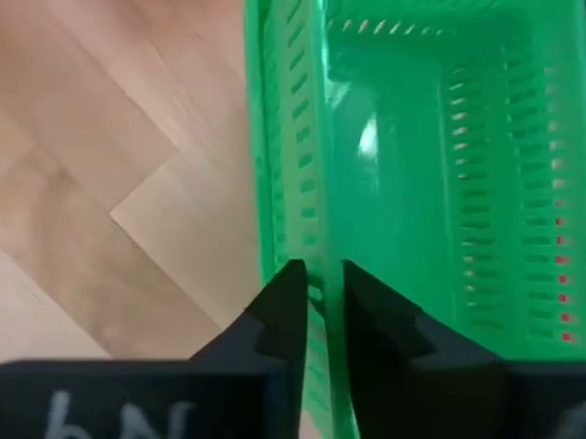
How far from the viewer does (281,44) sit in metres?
0.13

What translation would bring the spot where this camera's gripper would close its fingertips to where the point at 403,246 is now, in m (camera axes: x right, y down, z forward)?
(0.048, -0.004, 0.091)

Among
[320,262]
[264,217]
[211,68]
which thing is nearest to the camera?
[320,262]

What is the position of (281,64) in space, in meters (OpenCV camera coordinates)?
(-0.004, -0.051, 0.128)

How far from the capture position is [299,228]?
0.11 metres

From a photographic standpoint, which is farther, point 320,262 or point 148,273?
point 148,273

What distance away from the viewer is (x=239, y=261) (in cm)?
20.3

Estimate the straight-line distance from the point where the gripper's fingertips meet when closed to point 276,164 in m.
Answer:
0.05

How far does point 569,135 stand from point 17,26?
254 mm

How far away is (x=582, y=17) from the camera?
0.517 ft

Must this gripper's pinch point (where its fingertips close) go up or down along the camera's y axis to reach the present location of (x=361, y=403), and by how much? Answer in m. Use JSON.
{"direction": "down", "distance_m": 0.021}

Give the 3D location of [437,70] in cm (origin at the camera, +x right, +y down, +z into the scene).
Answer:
(7.3, -7.5, 19.9)

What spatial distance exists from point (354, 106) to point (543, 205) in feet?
0.31

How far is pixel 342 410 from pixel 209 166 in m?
0.14

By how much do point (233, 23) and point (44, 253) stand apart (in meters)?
0.15

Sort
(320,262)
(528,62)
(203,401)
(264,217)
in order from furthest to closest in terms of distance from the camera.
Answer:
(528,62) → (264,217) → (320,262) → (203,401)

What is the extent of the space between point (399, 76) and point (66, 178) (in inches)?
6.77

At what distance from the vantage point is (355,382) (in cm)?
8.7

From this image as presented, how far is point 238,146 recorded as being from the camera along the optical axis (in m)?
0.20

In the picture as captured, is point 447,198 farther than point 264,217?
Yes

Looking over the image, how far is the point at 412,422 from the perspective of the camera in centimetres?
6.0

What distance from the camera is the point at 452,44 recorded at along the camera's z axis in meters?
0.19

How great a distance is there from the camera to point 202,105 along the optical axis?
7.88 inches

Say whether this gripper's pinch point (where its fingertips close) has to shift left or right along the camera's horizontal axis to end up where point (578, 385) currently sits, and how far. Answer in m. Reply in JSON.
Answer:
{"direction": "right", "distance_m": 0.017}

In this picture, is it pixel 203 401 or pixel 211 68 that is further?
pixel 211 68

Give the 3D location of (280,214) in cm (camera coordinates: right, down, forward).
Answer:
(-0.5, -0.2, 13.8)

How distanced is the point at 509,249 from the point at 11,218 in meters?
0.24
